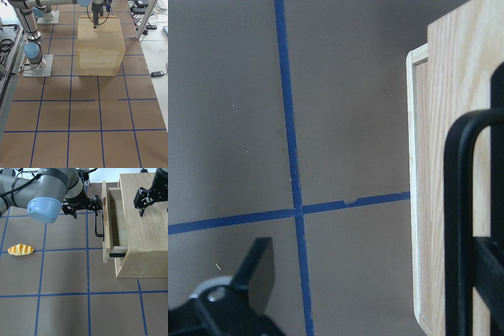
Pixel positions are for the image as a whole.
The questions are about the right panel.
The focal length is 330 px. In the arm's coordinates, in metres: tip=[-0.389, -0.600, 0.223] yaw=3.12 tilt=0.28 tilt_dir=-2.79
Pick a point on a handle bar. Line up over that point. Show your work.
Handle bar: pixel (460, 210)
Where the gripper would land: (312, 183)
Error right in the image ≈ 0.031 m
Error up in the image ≈ 0.023 m (as if seen from straight overhead; perspective puts the point's pixel below the landing spot)
Image right, in the arm's axes = (cos(yaw), sin(yaw)) = (cos(3.12), sin(3.12)) = (-1.000, 0.022)
Image up, in the arm's axes = (-sin(yaw), cos(yaw)) = (-0.022, -1.000)
Move = error right * image right + error up * image up = 0.031 * (-1.000, 0.022) + 0.023 * (-0.022, -1.000) = (-0.032, -0.022) m
New position = tip + move = (-0.389, -0.600) + (-0.032, -0.022) = (-0.421, -0.622) m
Length of the move = sqrt((-0.032)^2 + (-0.022)^2) = 0.039 m
Lined up already (within 0.02 m)? 0.039 >= 0.02, so no
